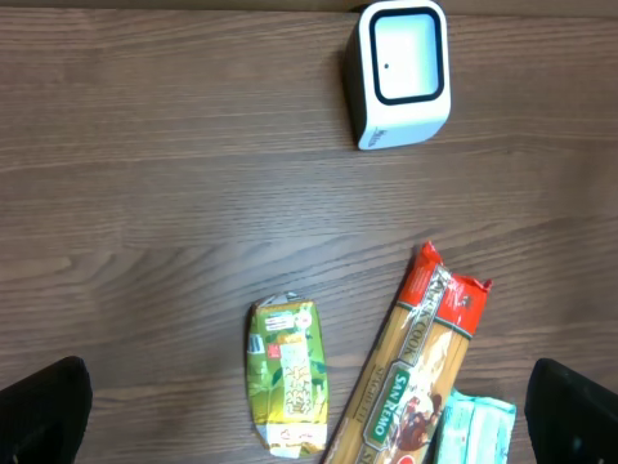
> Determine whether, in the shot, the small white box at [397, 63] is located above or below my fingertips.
Above
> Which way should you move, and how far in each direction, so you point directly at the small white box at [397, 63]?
0.088 m to the right, 0.043 m up
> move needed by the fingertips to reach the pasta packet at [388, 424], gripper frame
0.077 m to the right, 0.248 m down, 0.191 m forward
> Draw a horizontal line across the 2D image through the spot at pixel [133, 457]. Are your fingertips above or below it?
Above
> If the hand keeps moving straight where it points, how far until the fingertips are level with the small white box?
Around 0.351 m
